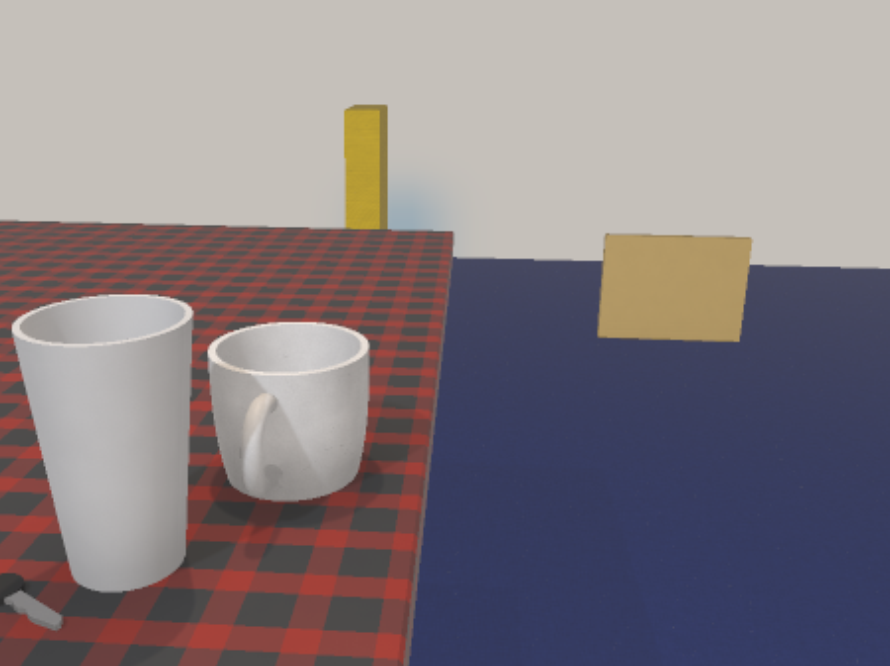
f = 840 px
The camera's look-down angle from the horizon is 19°.
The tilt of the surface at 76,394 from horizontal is 85°.
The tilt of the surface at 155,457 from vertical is 5°.
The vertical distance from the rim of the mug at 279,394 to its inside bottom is 66 mm.
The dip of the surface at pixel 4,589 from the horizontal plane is 2°.
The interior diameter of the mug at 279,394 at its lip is 74 mm.
